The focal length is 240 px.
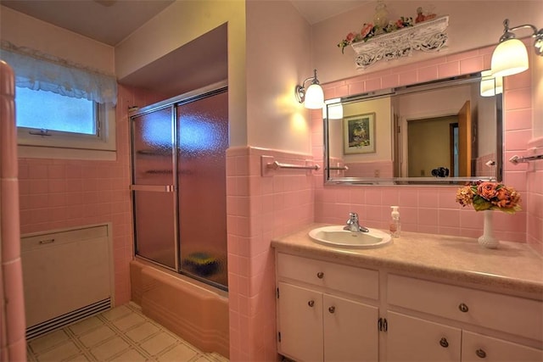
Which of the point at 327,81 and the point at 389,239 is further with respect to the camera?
the point at 327,81

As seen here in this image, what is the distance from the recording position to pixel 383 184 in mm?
1607

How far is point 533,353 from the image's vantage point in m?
0.86

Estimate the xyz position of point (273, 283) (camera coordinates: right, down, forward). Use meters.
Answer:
(0.01, 0.62, 1.45)

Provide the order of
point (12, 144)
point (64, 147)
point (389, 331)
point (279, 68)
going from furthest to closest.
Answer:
point (64, 147), point (279, 68), point (389, 331), point (12, 144)

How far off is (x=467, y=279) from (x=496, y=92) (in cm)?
105

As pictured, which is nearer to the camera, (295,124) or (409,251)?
(409,251)

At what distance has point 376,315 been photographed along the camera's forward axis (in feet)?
3.73

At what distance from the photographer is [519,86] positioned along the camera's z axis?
4.10ft

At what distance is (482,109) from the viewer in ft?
4.44

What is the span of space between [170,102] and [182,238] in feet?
3.52

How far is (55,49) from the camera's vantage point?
5.82 ft

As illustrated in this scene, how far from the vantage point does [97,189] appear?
6.57 feet

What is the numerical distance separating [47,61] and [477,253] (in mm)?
2893

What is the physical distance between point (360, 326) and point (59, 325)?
2.12 meters

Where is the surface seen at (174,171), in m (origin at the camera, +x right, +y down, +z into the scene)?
(-0.77, -0.07, 1.90)

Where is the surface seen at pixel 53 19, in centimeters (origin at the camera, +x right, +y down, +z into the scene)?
(-155, -115, 170)

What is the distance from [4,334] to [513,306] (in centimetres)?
141

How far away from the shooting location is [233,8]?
1.30 metres

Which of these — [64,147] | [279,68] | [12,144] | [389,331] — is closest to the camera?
[12,144]

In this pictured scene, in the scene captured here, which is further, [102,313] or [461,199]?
[102,313]

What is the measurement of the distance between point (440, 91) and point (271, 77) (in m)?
1.03

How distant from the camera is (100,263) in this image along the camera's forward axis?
2004 mm
